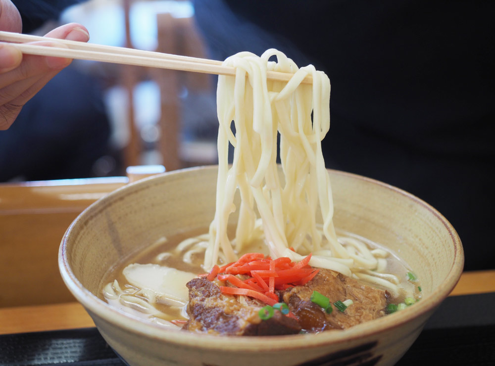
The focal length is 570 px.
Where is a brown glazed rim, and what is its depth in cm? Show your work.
Pixel: (254, 341)
Opposite edges: (70, 290), (447, 293)
Apparent span = √((447 − 70)² + (293 − 290)²) = 377 px
Real span ≈ 18.5 cm
Distance = focal length × real span ÷ apparent span = 570 × 18.5 ÷ 377 = 28.0 cm
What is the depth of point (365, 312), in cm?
35.9
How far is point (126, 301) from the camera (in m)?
0.387
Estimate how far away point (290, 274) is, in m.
0.372
